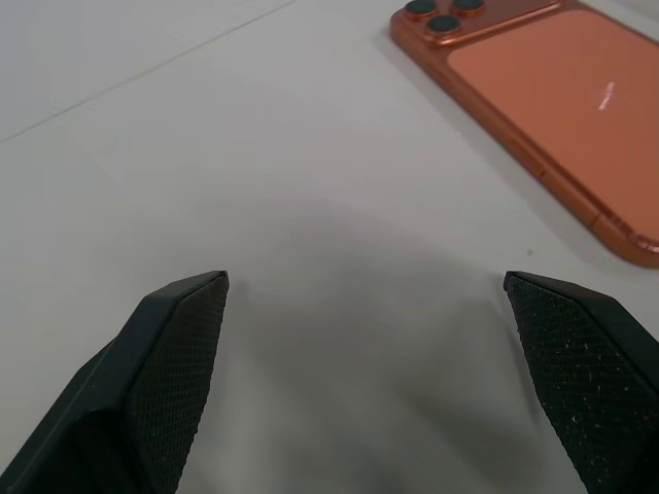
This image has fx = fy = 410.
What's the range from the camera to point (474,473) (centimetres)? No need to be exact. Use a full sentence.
The camera is separated from point (474,473) by 8 cm.
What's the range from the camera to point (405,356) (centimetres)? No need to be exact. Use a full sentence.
The camera is separated from point (405,356) by 10 cm.
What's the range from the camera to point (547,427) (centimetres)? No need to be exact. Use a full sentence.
The camera is separated from point (547,427) by 9 cm.
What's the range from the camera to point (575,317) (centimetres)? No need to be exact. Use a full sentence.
The camera is separated from point (575,317) by 7 cm.
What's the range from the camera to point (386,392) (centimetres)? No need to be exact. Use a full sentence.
The camera is separated from point (386,392) by 10 cm.
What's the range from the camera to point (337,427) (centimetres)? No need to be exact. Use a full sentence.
The camera is separated from point (337,427) by 9 cm.
